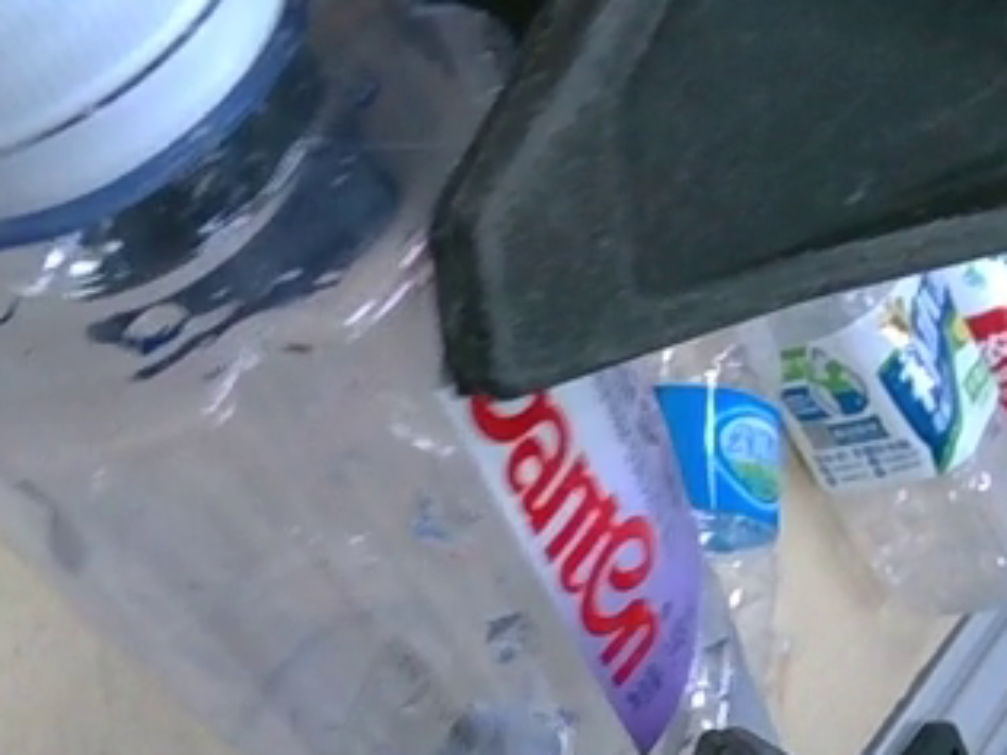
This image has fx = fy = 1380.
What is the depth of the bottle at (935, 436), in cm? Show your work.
Real size ≈ 6.8 cm
Endpoints: (828, 489), (999, 406)
Size in pixels = sqrt((999 - 828)^2 + (489 - 406)^2) = 190 px
Distance = focal length * real size / size in pixels = 1380 * 6.8 / 190 = 49.4 cm
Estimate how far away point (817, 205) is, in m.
0.104
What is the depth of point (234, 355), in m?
0.092
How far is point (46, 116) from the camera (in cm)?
8.4
